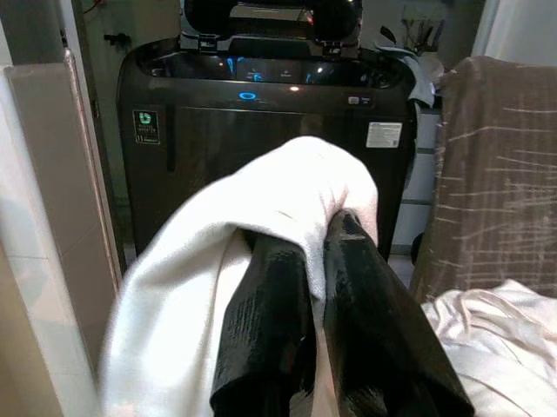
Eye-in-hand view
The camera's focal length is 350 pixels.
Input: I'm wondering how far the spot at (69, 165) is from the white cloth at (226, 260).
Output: 590 millimetres.
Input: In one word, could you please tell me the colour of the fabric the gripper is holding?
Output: White
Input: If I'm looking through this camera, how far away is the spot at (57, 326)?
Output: 607 millimetres.
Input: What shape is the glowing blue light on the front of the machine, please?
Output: Oval ring
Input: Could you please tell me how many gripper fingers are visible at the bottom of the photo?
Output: Two
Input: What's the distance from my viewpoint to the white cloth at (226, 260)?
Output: 85 millimetres.
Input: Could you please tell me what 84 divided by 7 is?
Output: 12
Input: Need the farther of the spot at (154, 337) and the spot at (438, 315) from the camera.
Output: The spot at (438, 315).
